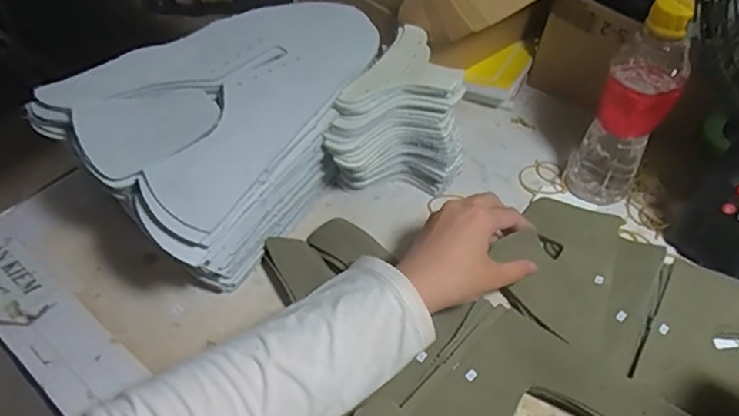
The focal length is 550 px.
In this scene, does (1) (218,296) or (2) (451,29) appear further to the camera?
(2) (451,29)

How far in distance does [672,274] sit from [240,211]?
13.36 inches

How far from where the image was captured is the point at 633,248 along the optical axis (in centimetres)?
46.1

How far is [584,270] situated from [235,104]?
0.31 metres

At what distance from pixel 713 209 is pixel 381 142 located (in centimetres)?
26.6

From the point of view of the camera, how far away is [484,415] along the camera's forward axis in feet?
1.21

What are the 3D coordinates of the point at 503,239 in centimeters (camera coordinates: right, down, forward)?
(10.8, 2.6, 44.6)

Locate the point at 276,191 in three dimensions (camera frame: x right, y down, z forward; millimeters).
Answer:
(-71, -13, 425)

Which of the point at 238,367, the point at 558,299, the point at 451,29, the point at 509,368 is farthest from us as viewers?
the point at 451,29

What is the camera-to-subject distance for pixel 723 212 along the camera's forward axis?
0.43 m

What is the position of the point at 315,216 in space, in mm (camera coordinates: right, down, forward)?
(-49, 7, 502)

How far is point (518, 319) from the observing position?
41.7 cm

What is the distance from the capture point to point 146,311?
0.44 meters

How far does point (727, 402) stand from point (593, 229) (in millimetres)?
160

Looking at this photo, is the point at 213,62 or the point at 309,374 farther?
the point at 213,62

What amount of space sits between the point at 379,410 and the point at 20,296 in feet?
1.00

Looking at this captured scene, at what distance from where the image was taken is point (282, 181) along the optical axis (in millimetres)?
422

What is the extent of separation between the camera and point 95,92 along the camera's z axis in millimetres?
434

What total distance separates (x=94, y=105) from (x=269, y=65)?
0.14m

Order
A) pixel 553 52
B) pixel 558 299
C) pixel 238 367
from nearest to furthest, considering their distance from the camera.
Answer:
pixel 238 367
pixel 558 299
pixel 553 52

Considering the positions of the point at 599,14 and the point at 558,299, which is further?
the point at 599,14

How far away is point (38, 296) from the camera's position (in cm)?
44.4

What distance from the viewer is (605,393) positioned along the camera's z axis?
374 millimetres
